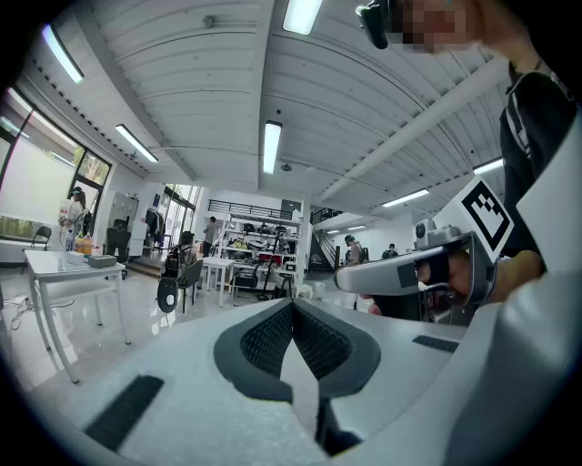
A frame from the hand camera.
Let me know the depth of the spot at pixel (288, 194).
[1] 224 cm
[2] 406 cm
[2]
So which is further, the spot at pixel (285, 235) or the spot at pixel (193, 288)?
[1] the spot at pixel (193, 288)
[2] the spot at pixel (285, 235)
[2]
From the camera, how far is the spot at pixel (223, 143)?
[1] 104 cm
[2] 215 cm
[2]
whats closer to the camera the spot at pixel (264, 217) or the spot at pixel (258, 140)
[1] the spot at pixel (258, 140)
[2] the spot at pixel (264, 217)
[1]
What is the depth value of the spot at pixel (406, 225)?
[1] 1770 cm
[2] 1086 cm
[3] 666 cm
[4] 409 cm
[4]
